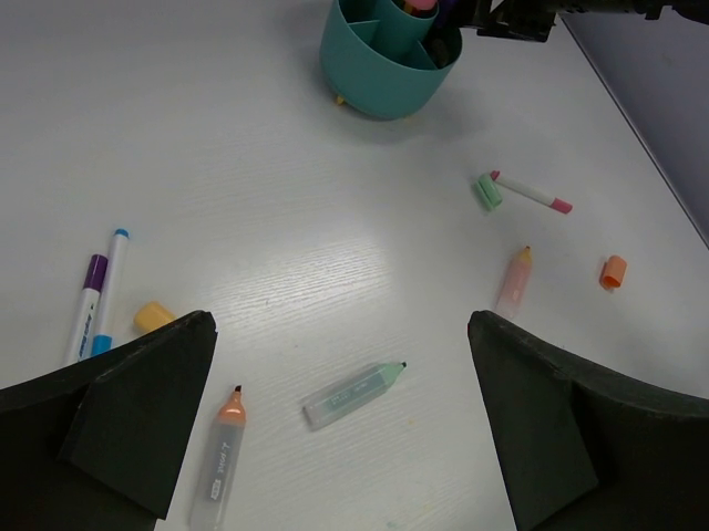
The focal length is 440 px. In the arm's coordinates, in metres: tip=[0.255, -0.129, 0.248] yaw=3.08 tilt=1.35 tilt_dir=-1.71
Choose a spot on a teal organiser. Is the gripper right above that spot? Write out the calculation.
Teal organiser: pixel (380, 50)
Going straight down, the gripper lands at: (256, 412)
Error right in the image ≈ 0.088 m
Error up in the image ≈ 0.368 m
Image right, in the arm's axes = (cos(yaw), sin(yaw)) = (cos(3.08), sin(3.08)) = (-0.998, 0.062)
Image up, in the arm's axes = (-sin(yaw), cos(yaw)) = (-0.062, -0.998)
Move = error right × image right + error up × image up = 0.088 × (-0.998, 0.062) + 0.368 × (-0.062, -0.998) = (-0.111, -0.362) m
New position = tip + move = (0.255, -0.129) + (-0.111, -0.362) = (0.144, -0.491) m
Distance to move = √((-0.111)² + (-0.362)²) = 0.379 m
Lined up (within 0.02 m)? 0.379 ≥ 0.02, so no
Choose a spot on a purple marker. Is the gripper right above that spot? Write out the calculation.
Purple marker: pixel (82, 329)
Going straight down, the gripper lands at: (256, 412)
Error right in the image ≈ -0.137 m
Error up in the image ≈ 0.054 m
Image right, in the arm's axes = (cos(yaw), sin(yaw)) = (cos(3.08), sin(3.08)) = (-0.998, 0.062)
Image up, in the arm's axes = (-sin(yaw), cos(yaw)) = (-0.062, -0.998)
Move = error right × image right + error up × image up = -0.137 × (-0.998, 0.062) + 0.054 × (-0.062, -0.998) = (0.133, -0.062) m
New position = tip + move = (0.255, -0.129) + (0.133, -0.062) = (0.388, -0.191) m
Distance to move = √(0.133² + (-0.062)²) = 0.147 m
Lined up (within 0.02 m)? 0.147 ≥ 0.02, so no
